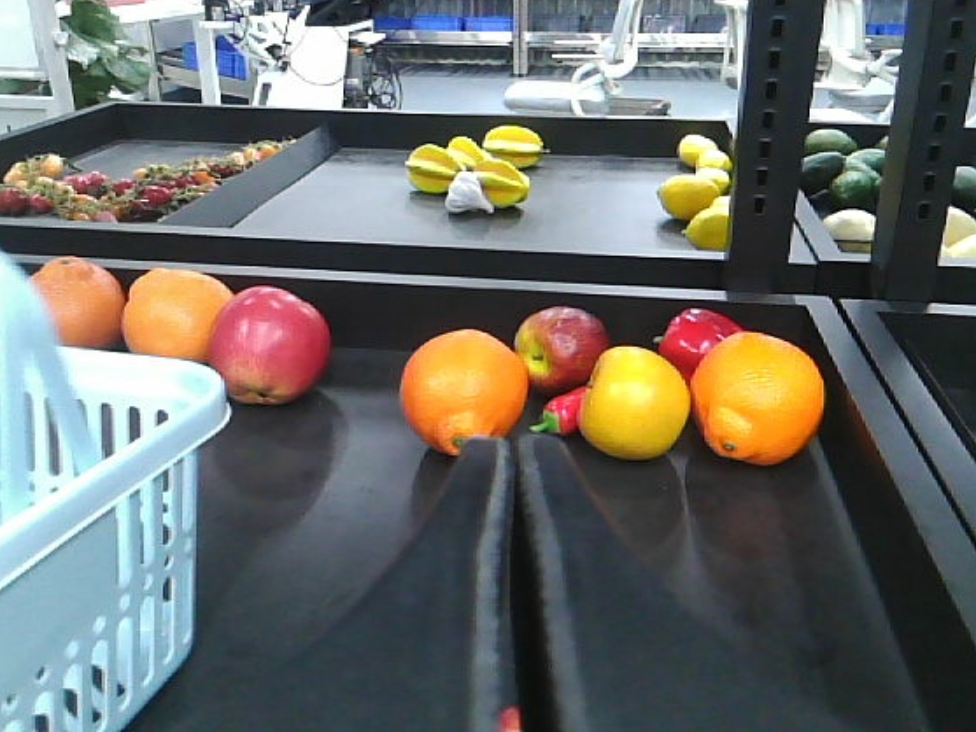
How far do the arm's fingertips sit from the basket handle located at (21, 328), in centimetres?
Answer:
30.7
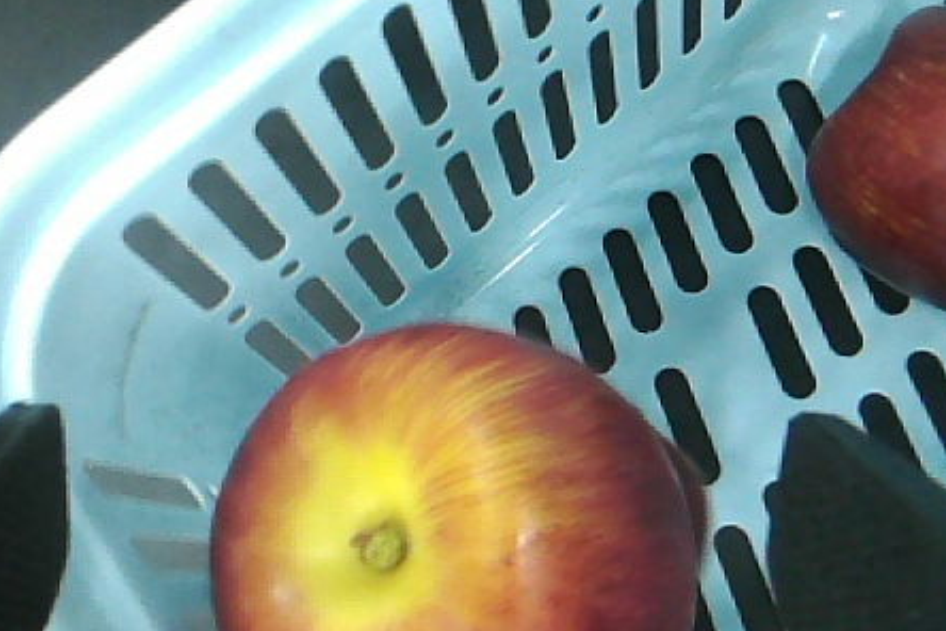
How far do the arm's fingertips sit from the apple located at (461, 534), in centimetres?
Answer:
4.0
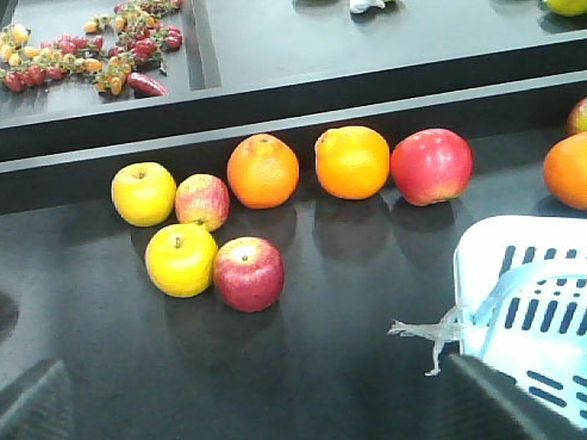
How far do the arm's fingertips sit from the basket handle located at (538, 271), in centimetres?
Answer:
30.6
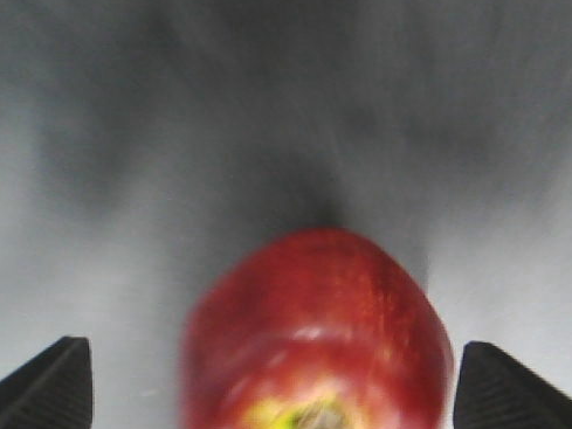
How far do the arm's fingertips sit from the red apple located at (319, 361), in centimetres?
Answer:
1.0
